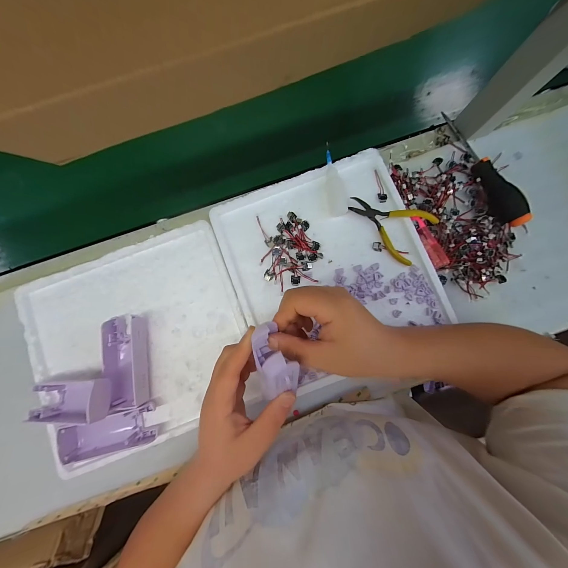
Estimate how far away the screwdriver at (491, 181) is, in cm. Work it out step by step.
Edge pixels: (442, 115), (529, 205)
Real size across the line of sight ~ 17.5 cm
Apparent size = sqrt((529 - 442)**2 + (205 - 115)**2) = 125 px
Focal length ~ 240 px
Distance = focal length * real size / apparent size = 240 * 17.5 / 125 = 33.6 cm
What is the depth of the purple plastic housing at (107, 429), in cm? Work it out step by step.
Edge pixels: (57, 452), (156, 425)
Real size across the line of sight ~ 12.6 cm
Apparent size = sqrt((156 - 57)**2 + (452 - 425)**2) = 103 px
Distance = focal length * real size / apparent size = 240 * 12.6 / 103 = 29.4 cm
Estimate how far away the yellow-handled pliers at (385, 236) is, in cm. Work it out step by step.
Edge pixels: (348, 207), (439, 222)
Real size across the line of sight ~ 12.2 cm
Apparent size = sqrt((439 - 348)**2 + (222 - 207)**2) = 92 px
Distance = focal length * real size / apparent size = 240 * 12.2 / 92 = 31.8 cm
